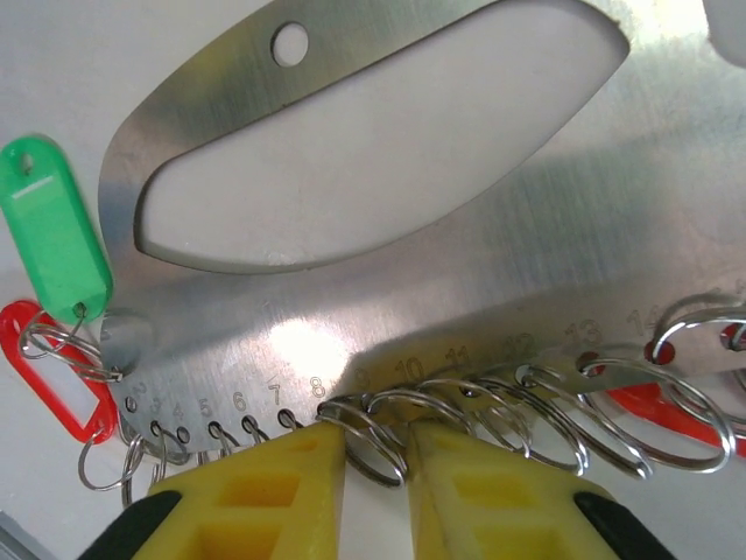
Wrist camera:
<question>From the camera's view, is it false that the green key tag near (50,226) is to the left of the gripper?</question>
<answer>no</answer>
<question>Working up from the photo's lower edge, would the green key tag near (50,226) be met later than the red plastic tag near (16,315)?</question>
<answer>yes</answer>
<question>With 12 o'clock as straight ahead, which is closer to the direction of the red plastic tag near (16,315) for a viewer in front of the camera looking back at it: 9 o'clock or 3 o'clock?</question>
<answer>3 o'clock</answer>
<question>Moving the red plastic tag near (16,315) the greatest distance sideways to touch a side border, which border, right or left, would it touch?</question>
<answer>right</answer>
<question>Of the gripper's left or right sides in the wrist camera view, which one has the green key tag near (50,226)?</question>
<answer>left</answer>
